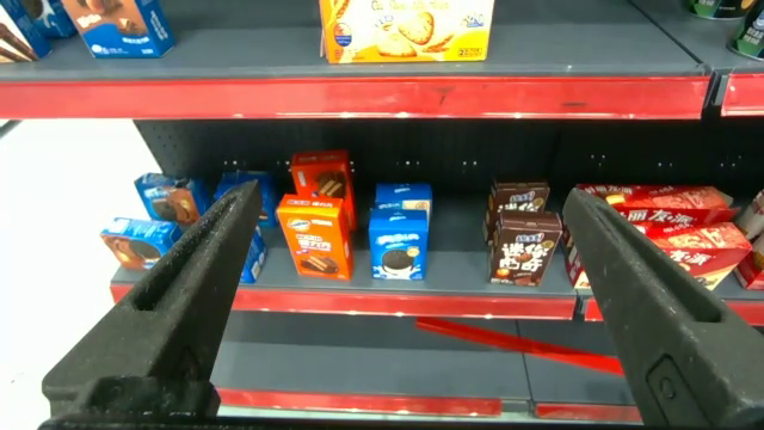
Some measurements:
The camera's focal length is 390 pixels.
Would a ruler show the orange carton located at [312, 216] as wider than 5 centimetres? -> yes
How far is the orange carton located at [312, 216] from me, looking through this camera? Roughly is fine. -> 62 centimetres
